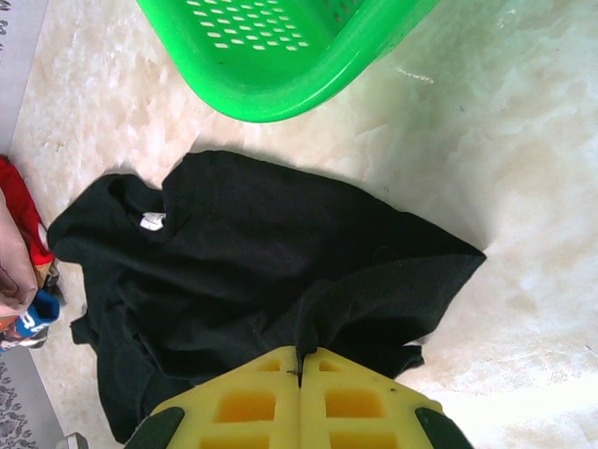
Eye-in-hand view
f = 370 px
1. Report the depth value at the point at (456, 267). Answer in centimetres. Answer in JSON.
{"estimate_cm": 19.9}
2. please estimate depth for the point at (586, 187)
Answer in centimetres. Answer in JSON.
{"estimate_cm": 17.0}
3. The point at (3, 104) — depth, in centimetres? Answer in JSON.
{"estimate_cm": 52.4}
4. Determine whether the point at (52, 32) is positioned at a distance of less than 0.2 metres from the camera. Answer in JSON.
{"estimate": false}
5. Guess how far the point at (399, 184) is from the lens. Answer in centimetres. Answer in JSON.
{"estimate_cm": 22.4}
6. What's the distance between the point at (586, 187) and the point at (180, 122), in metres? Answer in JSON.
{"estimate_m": 0.302}
